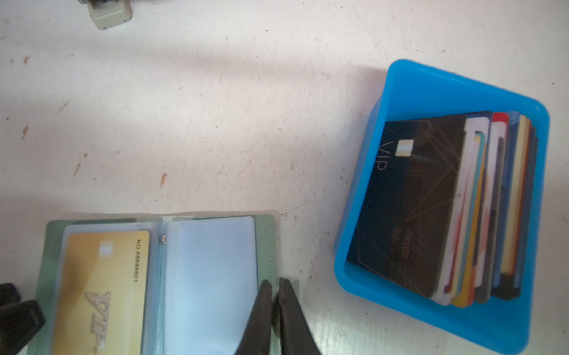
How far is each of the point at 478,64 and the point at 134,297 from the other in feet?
1.009

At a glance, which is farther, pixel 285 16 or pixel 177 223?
pixel 285 16

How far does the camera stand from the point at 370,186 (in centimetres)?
13.3

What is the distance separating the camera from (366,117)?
0.521 ft

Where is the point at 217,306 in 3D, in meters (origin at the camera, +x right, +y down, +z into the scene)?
(-0.035, 0.078, 0.128)

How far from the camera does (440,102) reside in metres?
0.130

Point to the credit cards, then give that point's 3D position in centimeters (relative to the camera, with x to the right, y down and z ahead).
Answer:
(415,199), at (8.1, 1.2, 11.2)

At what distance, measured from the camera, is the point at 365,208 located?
0.426ft

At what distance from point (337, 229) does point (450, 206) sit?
0.065m

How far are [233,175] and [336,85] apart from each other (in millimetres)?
109

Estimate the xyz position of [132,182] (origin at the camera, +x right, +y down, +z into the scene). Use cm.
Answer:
(-10.7, 0.4, 15.1)

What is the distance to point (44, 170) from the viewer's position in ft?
0.507

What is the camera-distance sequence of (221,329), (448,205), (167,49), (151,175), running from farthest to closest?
(167,49) > (151,175) > (221,329) > (448,205)

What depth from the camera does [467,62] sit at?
0.546ft

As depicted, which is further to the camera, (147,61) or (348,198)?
(147,61)

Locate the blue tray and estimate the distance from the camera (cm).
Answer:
[431,85], 12.4 cm

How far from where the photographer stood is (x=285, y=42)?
0.565ft

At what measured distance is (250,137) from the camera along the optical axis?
6.17 inches

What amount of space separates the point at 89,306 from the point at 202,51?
192 mm
